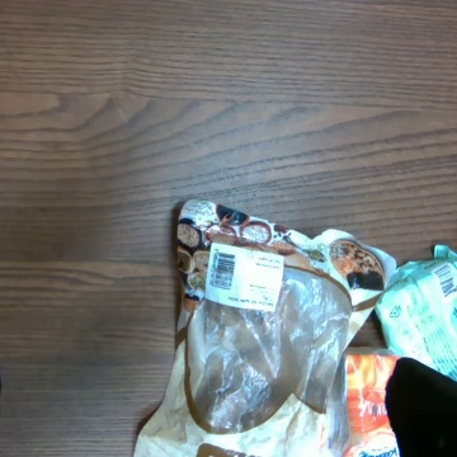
The fingertips would come level with the snack bag at x=437, y=328 after a forward move of 177 mm.
For the fingertips to be even with the white barcode label at x=245, y=271, the arm must advance 160 mm.
The off-center distance of the white barcode label at x=245, y=271 from the gripper centerline is 37 mm right.
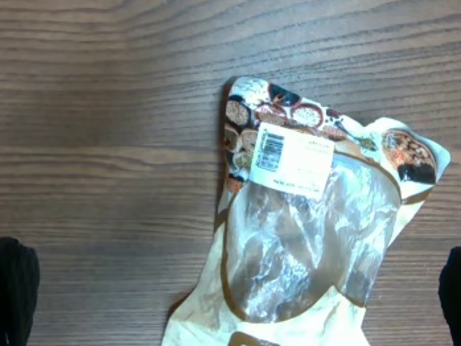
The fingertips would come level with the snack bag at x=332, y=178 after a forward move of 156 mm.
For the fingertips to be even with the white barcode label at x=293, y=153, the arm must advance 161 mm.
The off-center distance of the white barcode label at x=293, y=153 from the gripper centerline is 36 mm right.
